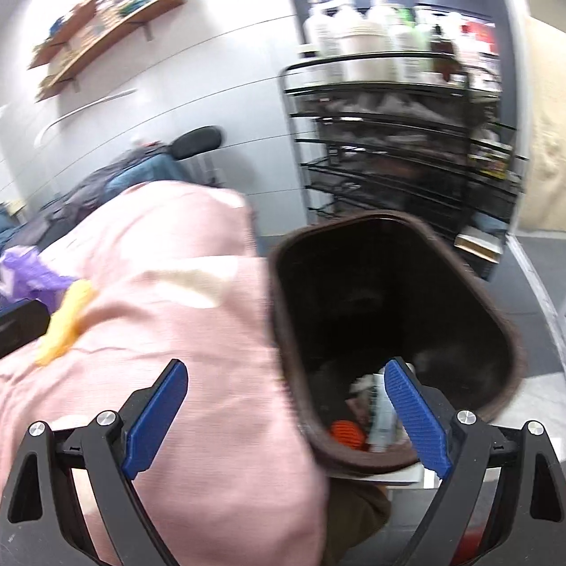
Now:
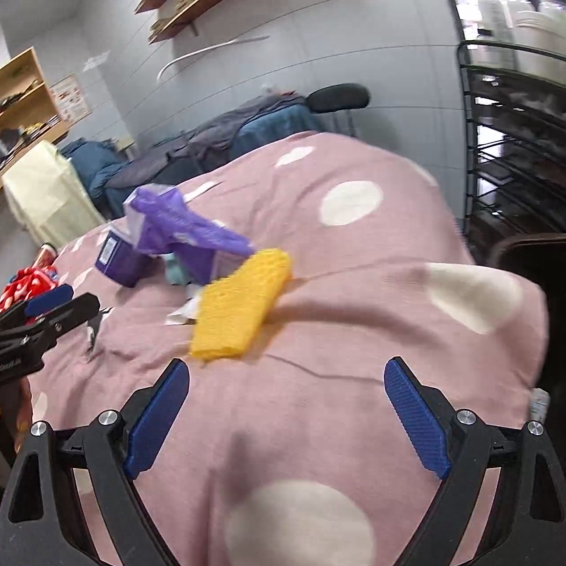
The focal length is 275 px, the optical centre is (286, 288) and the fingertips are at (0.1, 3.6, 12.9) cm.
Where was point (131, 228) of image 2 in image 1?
[5, 283]
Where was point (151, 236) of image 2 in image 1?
[19, 287]
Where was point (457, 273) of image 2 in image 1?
[176, 267]
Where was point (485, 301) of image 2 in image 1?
[201, 282]
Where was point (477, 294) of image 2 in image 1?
[193, 278]
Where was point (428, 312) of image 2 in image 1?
[150, 298]
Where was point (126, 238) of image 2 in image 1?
[3, 291]
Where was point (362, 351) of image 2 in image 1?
[113, 332]
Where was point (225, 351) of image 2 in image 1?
[51, 353]
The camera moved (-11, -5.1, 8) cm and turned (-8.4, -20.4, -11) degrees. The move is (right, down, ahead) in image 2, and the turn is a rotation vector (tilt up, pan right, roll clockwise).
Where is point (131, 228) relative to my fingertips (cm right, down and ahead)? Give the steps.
Same point in image 1: (5, 283)
Lens distortion: too large to triangulate
Estimated depth ≈ 25.8 cm
Right of the camera ≈ -16.7 cm
Down from the camera ≈ -6.5 cm
From the fingertips = (right, down, depth) − fingertips = (-16.7, -6.5, 25.8) − (0.1, 3.6, 12.9) = (-16.8, -10.1, 12.9) cm
Between the fingers? no
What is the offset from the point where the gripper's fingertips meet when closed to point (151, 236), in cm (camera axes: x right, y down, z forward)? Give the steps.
Same point in image 1: (19, 287)
Lens distortion: too large to triangulate
Estimated depth ≈ 25.3 cm
Right of the camera ≈ -13.7 cm
Down from the camera ≈ -5.3 cm
From the fingertips = (right, down, depth) − fingertips = (-13.7, -5.3, 25.3) − (0.1, 3.6, 12.9) = (-13.8, -8.9, 12.4) cm
Between the fingers? no
